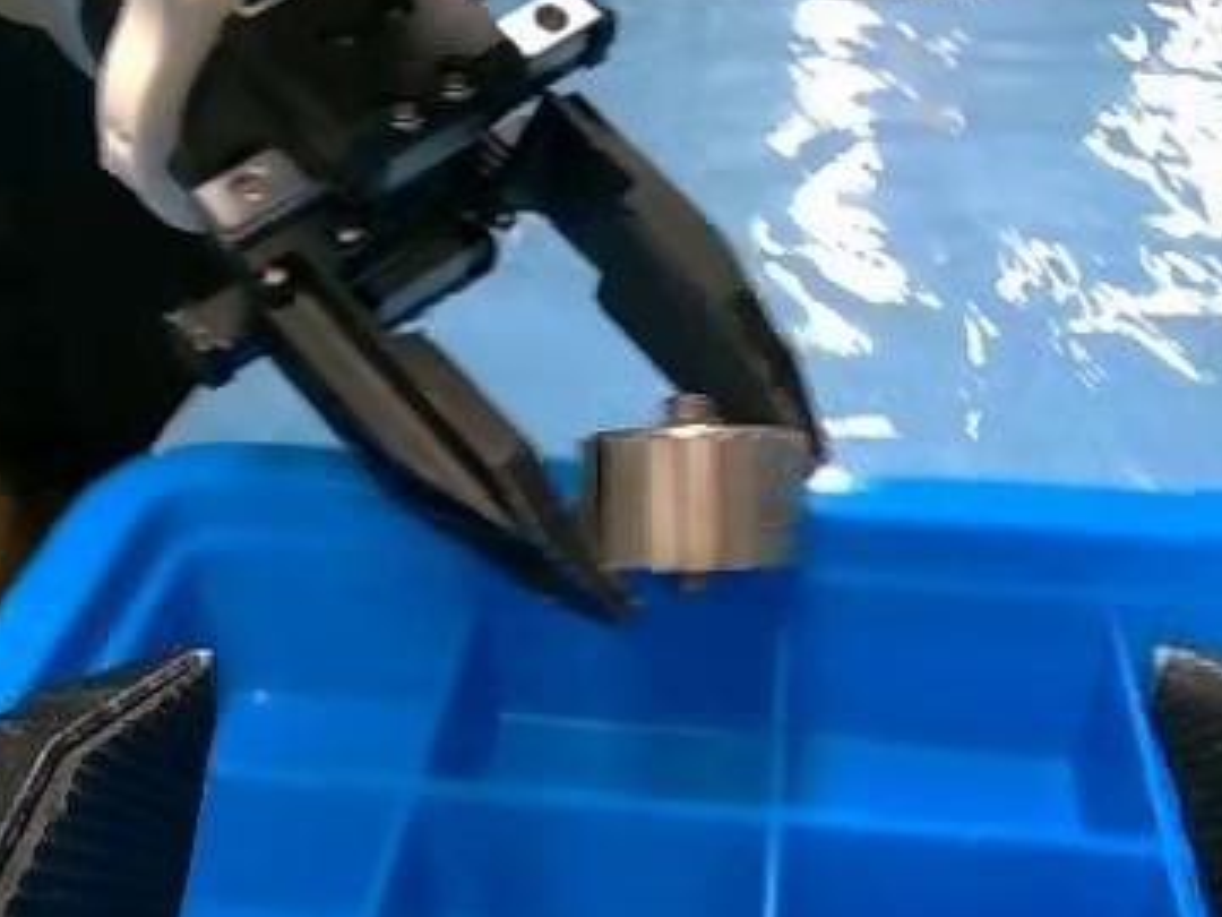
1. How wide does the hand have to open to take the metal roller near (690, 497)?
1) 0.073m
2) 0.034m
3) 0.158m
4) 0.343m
2)
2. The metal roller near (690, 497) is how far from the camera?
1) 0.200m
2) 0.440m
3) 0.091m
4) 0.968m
1)
